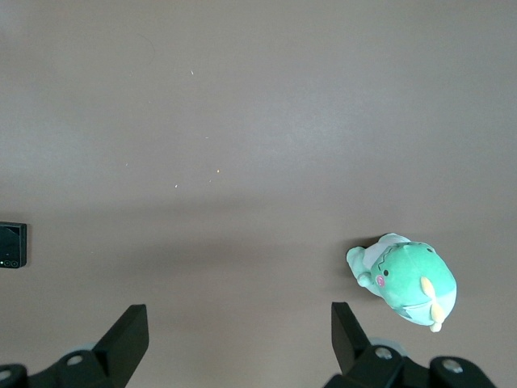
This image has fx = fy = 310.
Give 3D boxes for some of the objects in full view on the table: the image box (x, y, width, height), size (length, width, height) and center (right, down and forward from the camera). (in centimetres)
- green plush toy: [347, 234, 109, 98]; [10.1, 10.1, 18.2]; [21.5, 11.2, 48.7] cm

